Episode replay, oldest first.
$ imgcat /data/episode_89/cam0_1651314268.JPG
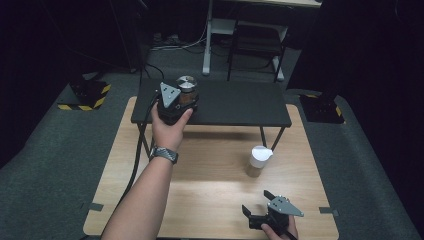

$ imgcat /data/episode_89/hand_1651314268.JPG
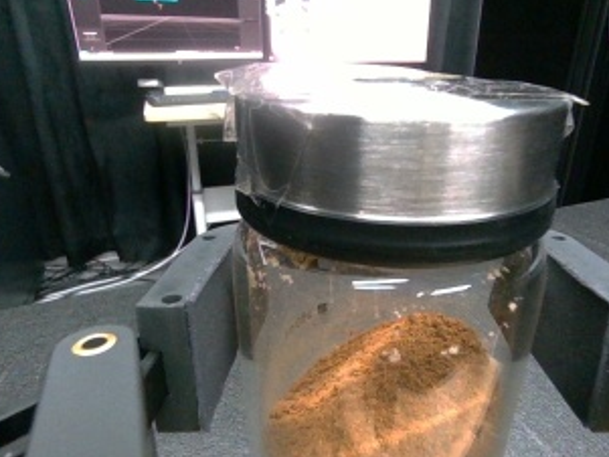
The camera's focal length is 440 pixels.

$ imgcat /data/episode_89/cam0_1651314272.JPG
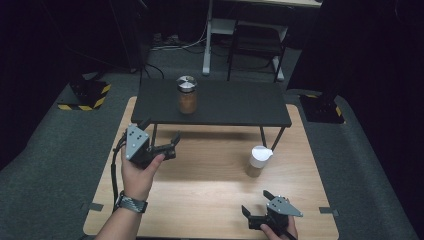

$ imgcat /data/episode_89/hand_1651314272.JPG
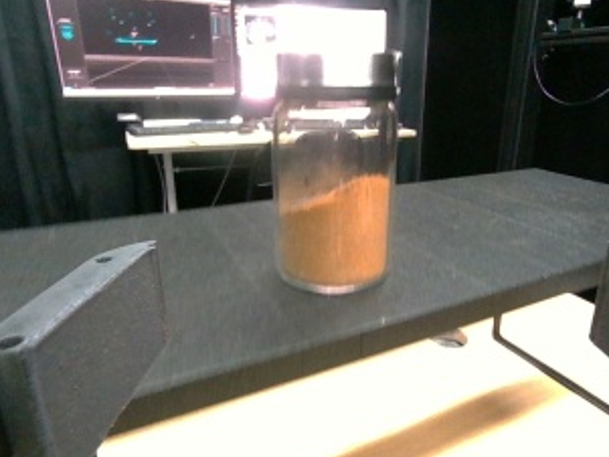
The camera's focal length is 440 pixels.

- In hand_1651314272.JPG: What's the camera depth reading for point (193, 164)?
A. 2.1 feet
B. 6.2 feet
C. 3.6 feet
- B
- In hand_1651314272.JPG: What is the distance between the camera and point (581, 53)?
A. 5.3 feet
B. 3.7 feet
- B
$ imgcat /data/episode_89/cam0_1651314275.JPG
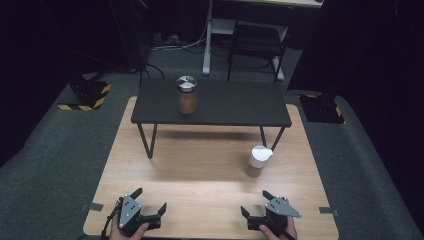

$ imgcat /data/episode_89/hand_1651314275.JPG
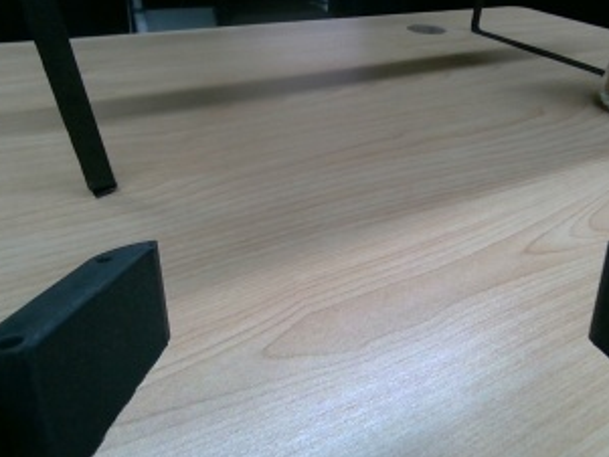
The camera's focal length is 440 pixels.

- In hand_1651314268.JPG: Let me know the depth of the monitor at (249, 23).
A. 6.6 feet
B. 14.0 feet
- A
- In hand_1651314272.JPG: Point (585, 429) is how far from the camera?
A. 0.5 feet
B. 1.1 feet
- B
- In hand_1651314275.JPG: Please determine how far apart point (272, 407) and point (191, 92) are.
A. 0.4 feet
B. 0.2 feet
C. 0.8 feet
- C
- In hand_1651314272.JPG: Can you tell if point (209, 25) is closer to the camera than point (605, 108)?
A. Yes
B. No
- B
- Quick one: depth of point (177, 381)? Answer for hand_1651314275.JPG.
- 0.4 feet
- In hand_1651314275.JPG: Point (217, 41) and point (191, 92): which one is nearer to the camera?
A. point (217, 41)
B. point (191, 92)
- B
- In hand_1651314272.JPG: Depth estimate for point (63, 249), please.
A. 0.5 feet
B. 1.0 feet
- B
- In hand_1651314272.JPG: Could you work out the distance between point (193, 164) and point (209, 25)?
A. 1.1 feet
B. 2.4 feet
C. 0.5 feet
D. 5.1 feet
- B
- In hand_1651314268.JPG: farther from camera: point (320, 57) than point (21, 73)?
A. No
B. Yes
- B
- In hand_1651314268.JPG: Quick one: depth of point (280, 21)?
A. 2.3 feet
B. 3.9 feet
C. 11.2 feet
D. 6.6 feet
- D
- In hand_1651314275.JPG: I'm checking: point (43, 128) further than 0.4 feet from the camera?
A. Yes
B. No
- A
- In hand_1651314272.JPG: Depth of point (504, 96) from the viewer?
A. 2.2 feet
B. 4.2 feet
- B
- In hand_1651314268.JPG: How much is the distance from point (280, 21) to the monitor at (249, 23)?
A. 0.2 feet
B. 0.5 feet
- B
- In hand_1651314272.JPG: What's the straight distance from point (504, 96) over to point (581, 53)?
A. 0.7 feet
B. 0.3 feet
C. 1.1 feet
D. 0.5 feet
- A
